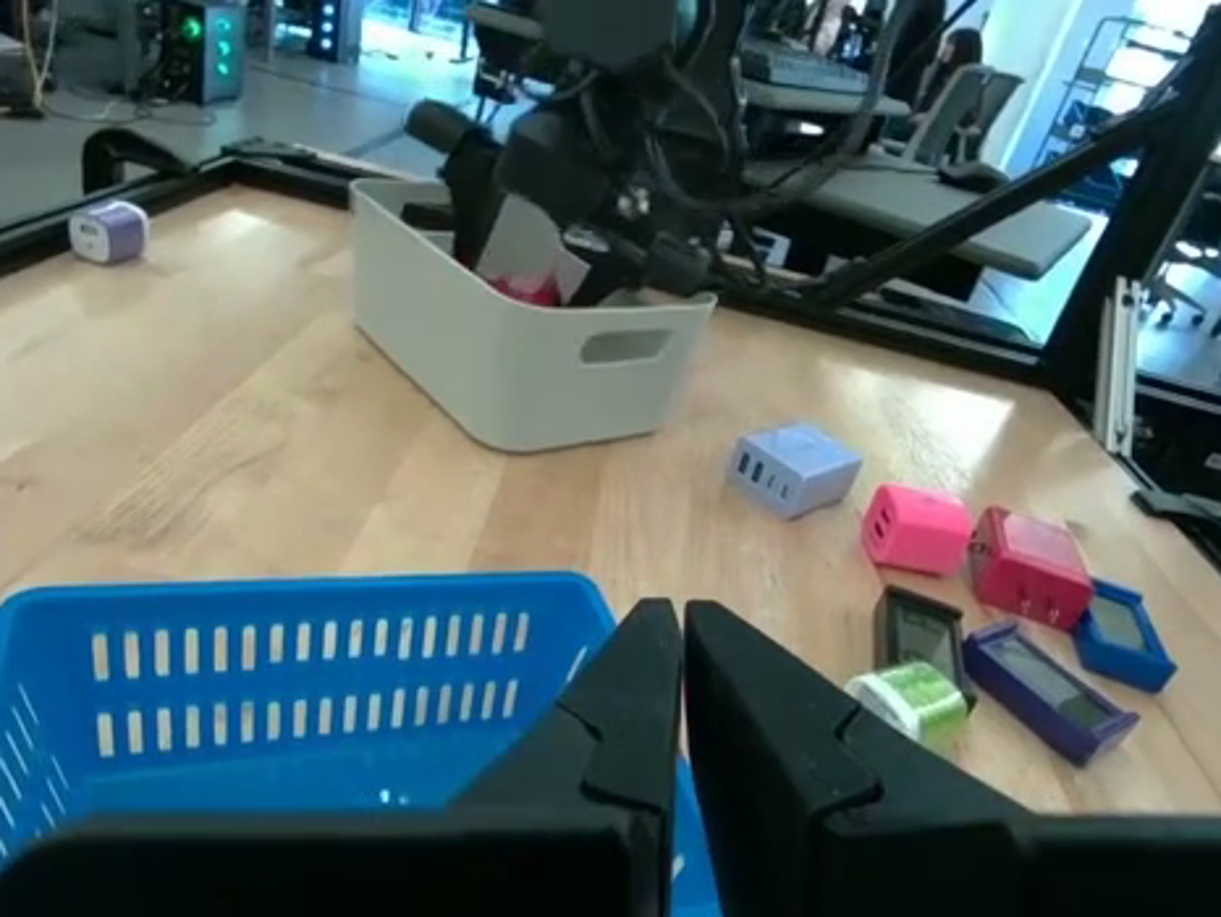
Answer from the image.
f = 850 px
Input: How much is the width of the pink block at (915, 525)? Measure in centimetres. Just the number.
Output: 5.0
